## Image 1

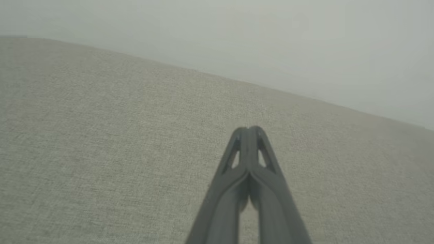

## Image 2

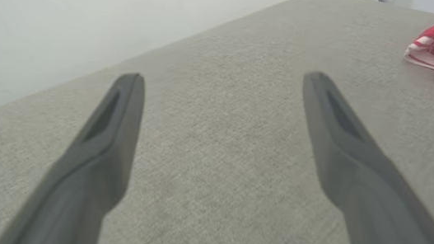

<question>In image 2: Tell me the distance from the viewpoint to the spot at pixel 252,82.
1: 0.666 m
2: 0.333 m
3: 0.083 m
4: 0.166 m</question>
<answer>2</answer>
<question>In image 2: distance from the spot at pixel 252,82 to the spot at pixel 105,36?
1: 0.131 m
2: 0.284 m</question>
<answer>2</answer>
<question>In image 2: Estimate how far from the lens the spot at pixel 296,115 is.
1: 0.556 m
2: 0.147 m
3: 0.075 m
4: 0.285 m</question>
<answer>4</answer>
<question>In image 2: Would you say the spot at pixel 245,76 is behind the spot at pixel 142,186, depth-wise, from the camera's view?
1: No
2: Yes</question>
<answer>2</answer>
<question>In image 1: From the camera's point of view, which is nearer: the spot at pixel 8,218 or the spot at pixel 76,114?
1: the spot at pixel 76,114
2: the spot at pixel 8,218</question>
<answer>2</answer>
